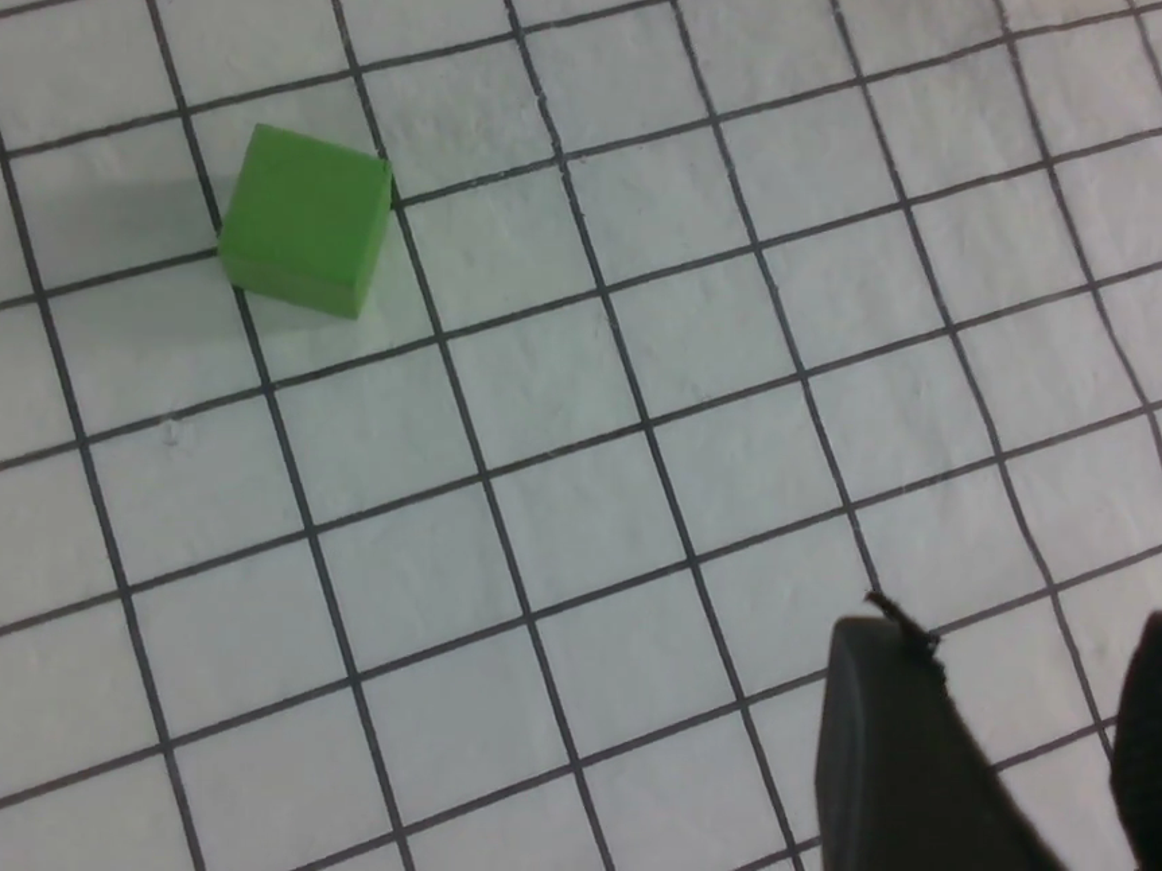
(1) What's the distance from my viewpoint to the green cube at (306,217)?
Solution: The depth of the green cube at (306,217) is 0.306 m.
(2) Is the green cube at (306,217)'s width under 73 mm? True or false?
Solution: true
